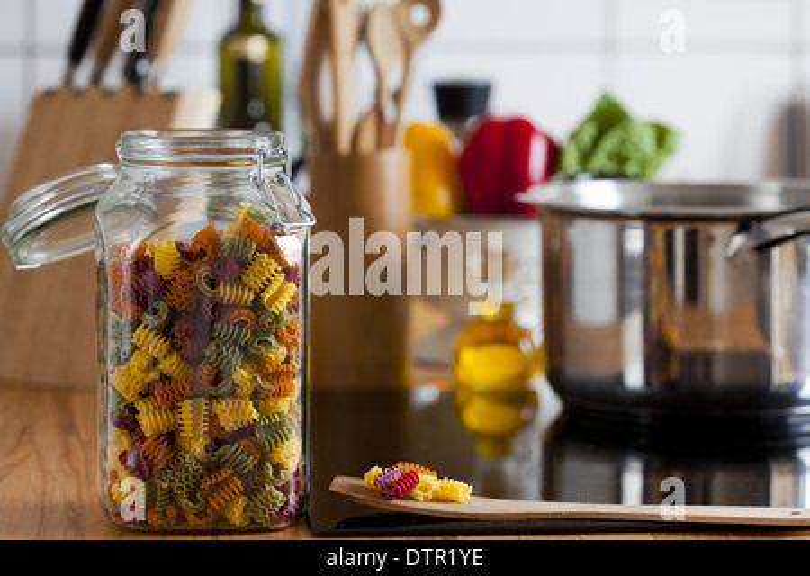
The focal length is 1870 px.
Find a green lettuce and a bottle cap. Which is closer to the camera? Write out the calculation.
Green lettuce: pixel (616, 144), depth: about 157.5 cm
Bottle cap: pixel (461, 99), depth: about 175.7 cm
Depths: 157.5 < 175.7
Answer: green lettuce
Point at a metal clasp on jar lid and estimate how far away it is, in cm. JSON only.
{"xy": [281, 184], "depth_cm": 118.5}
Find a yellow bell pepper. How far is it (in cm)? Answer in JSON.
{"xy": [434, 171], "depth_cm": 161.0}
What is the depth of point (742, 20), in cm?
207.6
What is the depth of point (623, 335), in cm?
132.9
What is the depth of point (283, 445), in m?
1.149
